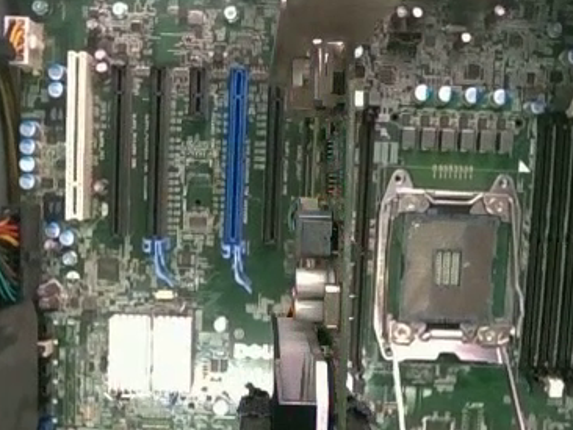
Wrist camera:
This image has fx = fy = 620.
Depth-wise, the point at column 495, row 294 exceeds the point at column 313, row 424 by twenty-one centimetres.
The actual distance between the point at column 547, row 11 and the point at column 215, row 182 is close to twenty centimetres.
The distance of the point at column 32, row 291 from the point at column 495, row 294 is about twenty-five centimetres.
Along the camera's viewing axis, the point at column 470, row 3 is thirty-three centimetres out.
